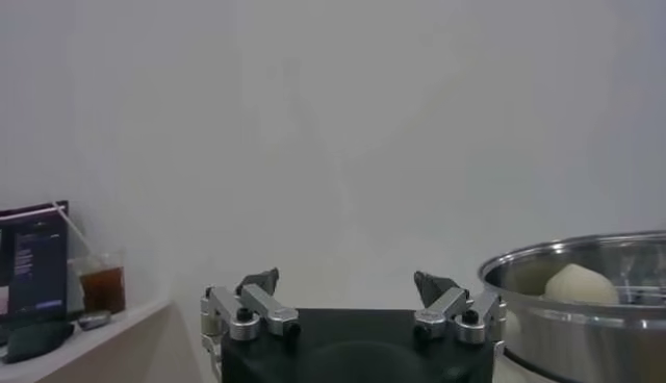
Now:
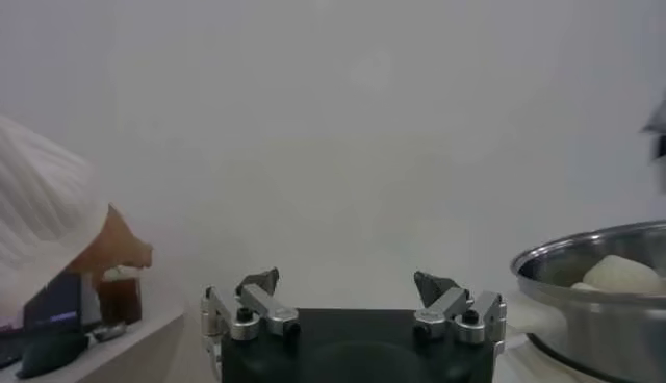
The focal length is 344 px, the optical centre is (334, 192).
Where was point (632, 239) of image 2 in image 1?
[590, 250]
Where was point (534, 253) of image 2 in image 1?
[501, 260]
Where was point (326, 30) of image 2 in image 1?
[317, 34]
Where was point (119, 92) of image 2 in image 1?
[110, 84]
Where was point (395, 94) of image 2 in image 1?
[382, 99]
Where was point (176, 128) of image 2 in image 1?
[166, 123]
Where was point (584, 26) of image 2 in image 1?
[564, 44]
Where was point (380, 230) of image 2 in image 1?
[362, 231]
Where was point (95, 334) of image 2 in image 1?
[79, 322]
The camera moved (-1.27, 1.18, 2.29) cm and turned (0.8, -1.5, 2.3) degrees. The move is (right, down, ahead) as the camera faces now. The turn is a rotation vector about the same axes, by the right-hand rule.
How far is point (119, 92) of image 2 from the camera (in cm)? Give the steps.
Same point in image 1: (110, 84)
Lens distortion: small
Without the rotation = (110, 84) rotated by (-0.8, 1.5, -2.3) degrees = (120, 100)
Parallax in y = 100 - 92 = 8 px, too small to triangulate
Depth by eye ≈ 75.2 cm
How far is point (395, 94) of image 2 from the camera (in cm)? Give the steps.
Same point in image 1: (382, 99)
Lens distortion: small
Without the rotation = (382, 99) rotated by (-0.8, 1.5, -2.3) degrees = (387, 102)
Parallax in x = 387 - 395 = -8 px, too small to triangulate
Depth by eye ≈ 69.0 cm
